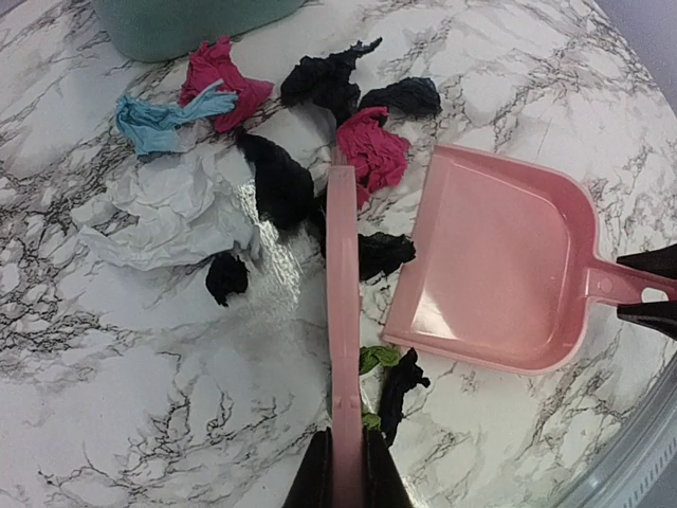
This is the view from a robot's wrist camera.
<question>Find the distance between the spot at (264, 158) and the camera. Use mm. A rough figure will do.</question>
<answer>221 mm</answer>
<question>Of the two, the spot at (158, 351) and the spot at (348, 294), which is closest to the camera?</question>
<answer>the spot at (348, 294)</answer>
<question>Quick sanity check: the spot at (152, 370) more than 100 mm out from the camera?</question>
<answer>yes</answer>
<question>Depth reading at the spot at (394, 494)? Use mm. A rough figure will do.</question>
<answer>62 mm</answer>
